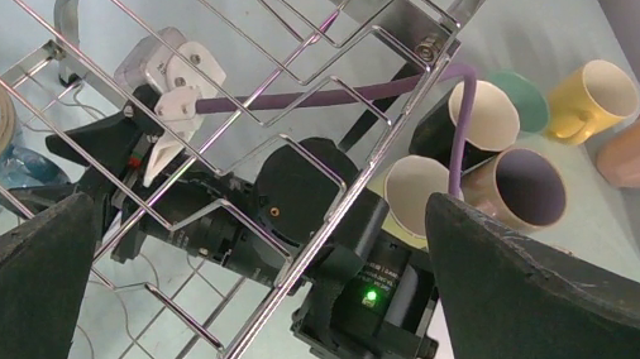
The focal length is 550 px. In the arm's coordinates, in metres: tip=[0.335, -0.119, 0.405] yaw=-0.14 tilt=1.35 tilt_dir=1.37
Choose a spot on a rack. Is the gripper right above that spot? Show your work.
Rack: pixel (144, 339)
Going straight down, the gripper lands at: (154, 345)
Offset right in the image ≈ -0.010 m
Offset up in the image ≈ 0.005 m
Image right, in the arm's axes = (cos(yaw), sin(yaw)) = (cos(-0.14), sin(-0.14)) = (0.990, -0.140)
Image up, in the arm's axes = (-sin(yaw), cos(yaw)) = (0.140, 0.990)
Move = offset right · image right + offset up · image up = -0.010 · (0.990, -0.140) + 0.005 · (0.140, 0.990) = (-0.009, 0.006) m
New position = tip + move = (0.335, -0.119) + (-0.009, 0.006) = (0.326, -0.113) m
Distance to move = √((-0.009)² + 0.006²) = 0.011 m
Lined up (within 0.02 m)? 0.011 < 0.02, so yes
